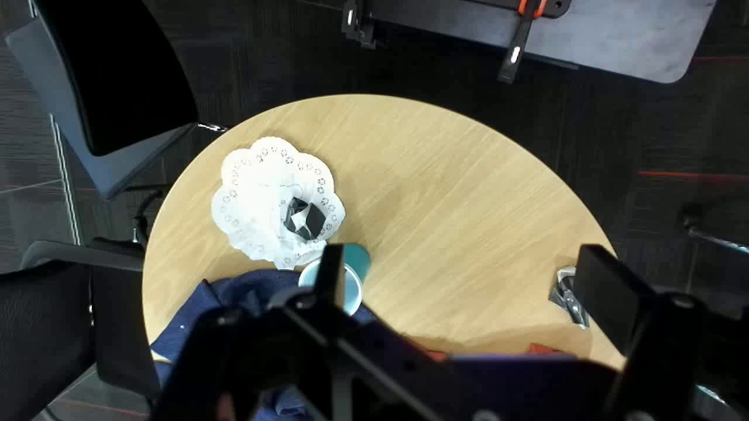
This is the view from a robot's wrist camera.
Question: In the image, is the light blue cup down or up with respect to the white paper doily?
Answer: down

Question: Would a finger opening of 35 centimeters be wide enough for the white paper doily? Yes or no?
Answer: yes

